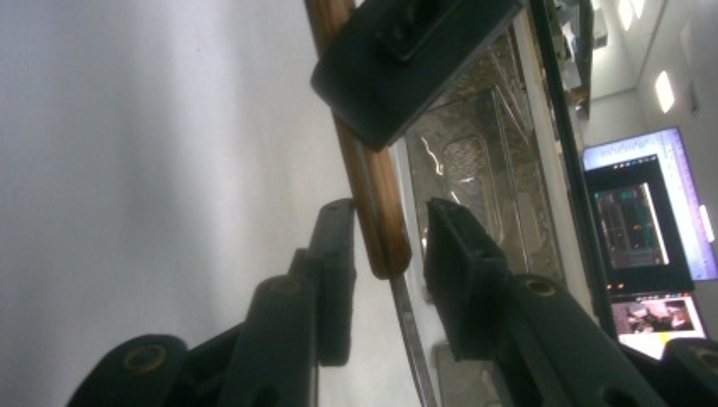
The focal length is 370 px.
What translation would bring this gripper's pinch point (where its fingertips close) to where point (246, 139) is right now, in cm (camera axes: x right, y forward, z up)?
(-5.5, 3.8, 3.3)

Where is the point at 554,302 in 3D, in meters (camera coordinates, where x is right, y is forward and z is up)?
(0.034, 0.064, -0.017)

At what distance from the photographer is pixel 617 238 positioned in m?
1.568

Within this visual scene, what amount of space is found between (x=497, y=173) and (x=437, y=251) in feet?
0.602

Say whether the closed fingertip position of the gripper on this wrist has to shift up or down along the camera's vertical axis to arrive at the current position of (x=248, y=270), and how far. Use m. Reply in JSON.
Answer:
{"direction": "down", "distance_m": 0.019}

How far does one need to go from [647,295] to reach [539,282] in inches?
75.92

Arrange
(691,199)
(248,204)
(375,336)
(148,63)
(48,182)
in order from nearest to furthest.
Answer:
1. (48,182)
2. (148,63)
3. (248,204)
4. (375,336)
5. (691,199)

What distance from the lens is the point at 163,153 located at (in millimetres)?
118

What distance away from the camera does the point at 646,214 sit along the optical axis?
1511mm

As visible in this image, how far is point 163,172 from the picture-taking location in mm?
117

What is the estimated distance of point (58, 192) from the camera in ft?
0.300

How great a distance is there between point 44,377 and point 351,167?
3.29 inches

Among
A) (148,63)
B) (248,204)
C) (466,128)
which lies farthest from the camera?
(466,128)

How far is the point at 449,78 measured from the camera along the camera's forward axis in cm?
7.4

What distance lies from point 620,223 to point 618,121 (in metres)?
2.321

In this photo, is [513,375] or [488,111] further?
[488,111]

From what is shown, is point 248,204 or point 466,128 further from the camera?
point 466,128

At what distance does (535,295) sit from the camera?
0.215 ft

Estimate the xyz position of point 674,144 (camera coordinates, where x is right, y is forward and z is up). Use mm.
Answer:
(2465, 2845, 455)

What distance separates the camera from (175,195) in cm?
11.8

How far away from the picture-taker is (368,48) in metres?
0.075

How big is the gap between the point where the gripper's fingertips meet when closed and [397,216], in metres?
0.034

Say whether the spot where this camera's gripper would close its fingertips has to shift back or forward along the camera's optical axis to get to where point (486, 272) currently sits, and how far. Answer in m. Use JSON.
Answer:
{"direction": "back", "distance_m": 0.043}

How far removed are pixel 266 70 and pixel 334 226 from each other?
0.373 feet

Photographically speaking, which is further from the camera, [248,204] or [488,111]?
[488,111]

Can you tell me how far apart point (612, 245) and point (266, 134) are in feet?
5.996

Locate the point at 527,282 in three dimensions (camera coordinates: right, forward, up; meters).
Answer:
(0.032, 0.070, -0.015)
